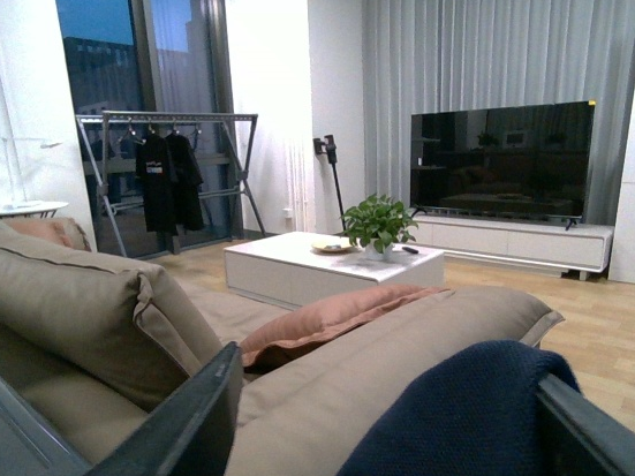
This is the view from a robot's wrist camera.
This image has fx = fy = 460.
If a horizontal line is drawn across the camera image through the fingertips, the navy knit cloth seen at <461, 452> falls below it.
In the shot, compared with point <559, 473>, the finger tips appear higher.
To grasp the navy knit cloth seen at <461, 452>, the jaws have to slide right.
